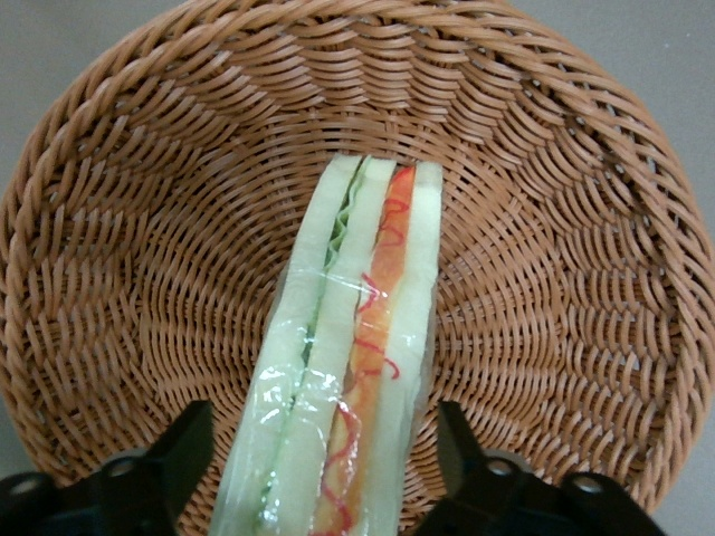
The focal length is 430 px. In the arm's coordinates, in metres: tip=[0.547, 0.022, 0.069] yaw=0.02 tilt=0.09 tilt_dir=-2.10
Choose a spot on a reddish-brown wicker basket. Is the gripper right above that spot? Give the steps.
Reddish-brown wicker basket: at (144, 222)
Spot straight below the gripper: (328, 412)
Error right in the image ~ -0.092 m
Error up in the image ~ 0.066 m
Image right, in the arm's axes = (cos(yaw), sin(yaw)) = (cos(0.02), sin(0.02)) = (1.000, 0.020)
Image up, in the arm's axes = (-sin(yaw), cos(yaw)) = (-0.020, 1.000)
Move = error right * image right + error up * image up = -0.092 * (1.000, 0.020) + 0.066 * (-0.020, 1.000) = (-0.093, 0.064) m
Goal = tip + move = (0.547, 0.022) + (-0.093, 0.064) = (0.454, 0.086) m
Distance to move = sqrt((-0.093)**2 + 0.064**2) = 0.113 m
Lined up (within 0.02 m)? 0.113 >= 0.02, so no
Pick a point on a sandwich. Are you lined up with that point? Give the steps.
Sandwich: at (348, 369)
Spot straight below the gripper: (328, 412)
Error right in the image ~ 0.010 m
Error up in the image ~ 0.031 m
Image right, in the arm's axes = (cos(yaw), sin(yaw)) = (cos(0.02), sin(0.02)) = (1.000, 0.020)
Image up, in the arm's axes = (-sin(yaw), cos(yaw)) = (-0.020, 1.000)
Move = error right * image right + error up * image up = 0.010 * (1.000, 0.020) + 0.031 * (-0.020, 1.000) = (0.009, 0.031) m
Goal = tip + move = (0.547, 0.022) + (0.009, 0.031) = (0.556, 0.053) m
Distance to move = sqrt(0.009**2 + 0.031**2) = 0.032 m
Lined up (within 0.02 m)? 0.032 >= 0.02, so no
